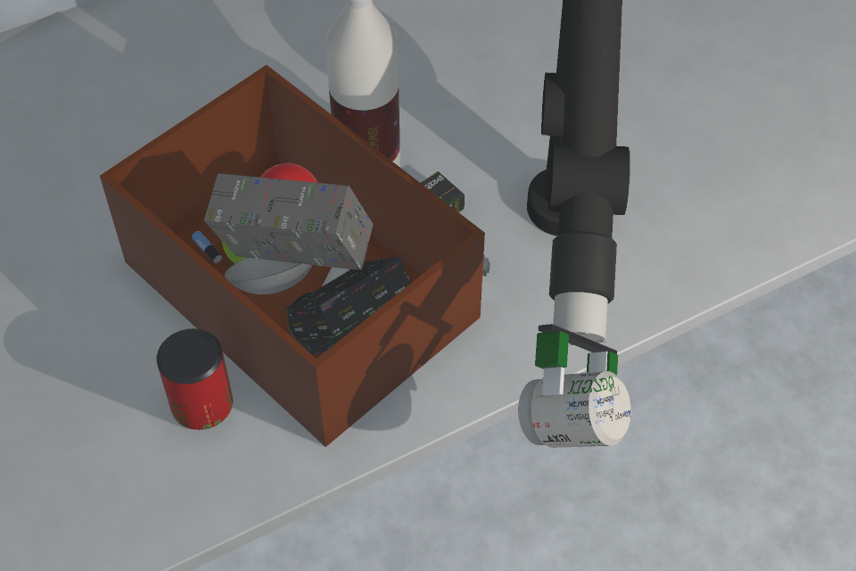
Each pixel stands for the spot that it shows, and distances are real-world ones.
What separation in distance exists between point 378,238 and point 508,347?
0.229m

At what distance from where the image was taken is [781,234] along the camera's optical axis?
1.766 m

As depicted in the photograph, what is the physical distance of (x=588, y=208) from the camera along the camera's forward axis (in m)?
1.434

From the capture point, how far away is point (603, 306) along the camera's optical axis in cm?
141.7

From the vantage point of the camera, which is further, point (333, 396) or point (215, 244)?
point (215, 244)

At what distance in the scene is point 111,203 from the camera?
163.4 centimetres

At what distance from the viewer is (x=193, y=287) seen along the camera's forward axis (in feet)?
5.221

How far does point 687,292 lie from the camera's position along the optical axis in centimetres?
171.1

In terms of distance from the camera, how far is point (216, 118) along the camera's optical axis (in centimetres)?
168.4

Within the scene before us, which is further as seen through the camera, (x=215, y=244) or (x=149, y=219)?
(x=215, y=244)

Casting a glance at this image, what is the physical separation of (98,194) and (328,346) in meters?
0.456

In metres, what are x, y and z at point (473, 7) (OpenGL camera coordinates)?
(0.067, 0.413, -2.017)

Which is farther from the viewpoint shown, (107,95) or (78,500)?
(107,95)

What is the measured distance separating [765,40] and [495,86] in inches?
16.03

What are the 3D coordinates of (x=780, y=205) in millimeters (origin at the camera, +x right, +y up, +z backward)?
(466, 105, -1794)

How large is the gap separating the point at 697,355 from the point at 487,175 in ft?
3.075

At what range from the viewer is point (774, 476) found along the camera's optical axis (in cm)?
245.0

